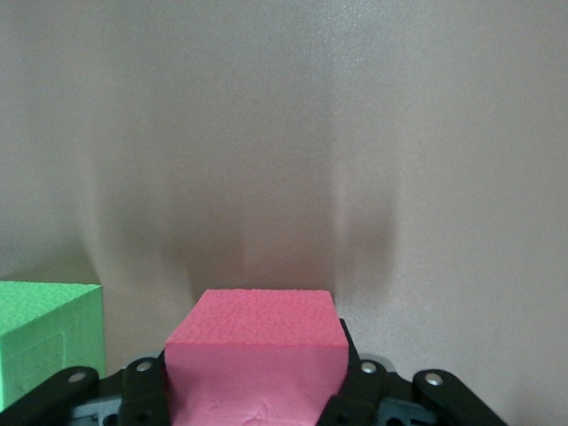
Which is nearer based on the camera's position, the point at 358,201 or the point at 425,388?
the point at 425,388

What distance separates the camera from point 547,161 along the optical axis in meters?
0.156

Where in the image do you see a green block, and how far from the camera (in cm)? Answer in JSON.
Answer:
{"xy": [44, 332], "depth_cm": 14.0}

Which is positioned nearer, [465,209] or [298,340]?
[298,340]

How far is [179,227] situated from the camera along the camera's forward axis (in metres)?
0.171

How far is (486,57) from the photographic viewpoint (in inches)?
6.05

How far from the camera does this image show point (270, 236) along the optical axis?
16.8 cm

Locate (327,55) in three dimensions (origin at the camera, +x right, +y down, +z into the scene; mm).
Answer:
(19, -74, 158)

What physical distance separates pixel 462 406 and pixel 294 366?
0.049 metres

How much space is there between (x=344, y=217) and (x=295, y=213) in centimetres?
2.4

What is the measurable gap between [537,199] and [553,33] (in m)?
0.073

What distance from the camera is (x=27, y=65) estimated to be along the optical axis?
166mm

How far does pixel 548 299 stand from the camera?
0.163 metres

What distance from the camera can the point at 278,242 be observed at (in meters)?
0.168

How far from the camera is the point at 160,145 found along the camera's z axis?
167 millimetres

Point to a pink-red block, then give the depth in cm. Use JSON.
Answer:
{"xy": [253, 351], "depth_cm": 10.9}

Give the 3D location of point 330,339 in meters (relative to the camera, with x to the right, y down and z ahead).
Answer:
(0.014, 0.041, 0.113)

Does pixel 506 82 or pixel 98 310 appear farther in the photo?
pixel 98 310

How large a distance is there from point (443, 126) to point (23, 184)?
0.682ft
